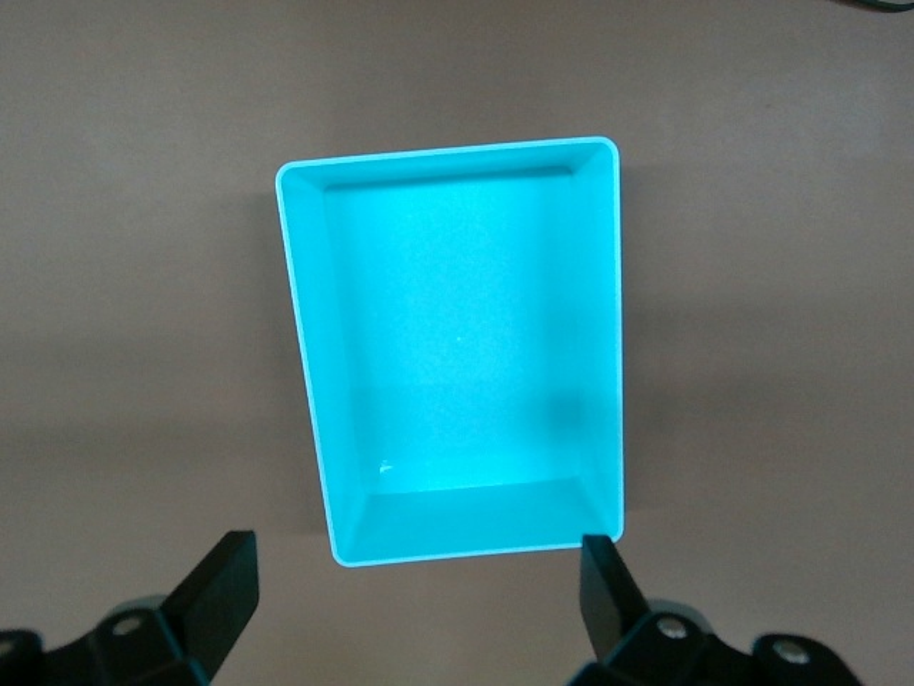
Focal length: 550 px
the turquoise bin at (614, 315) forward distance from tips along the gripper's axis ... 21.2 centimetres
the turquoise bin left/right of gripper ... right
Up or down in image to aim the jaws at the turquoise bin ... up
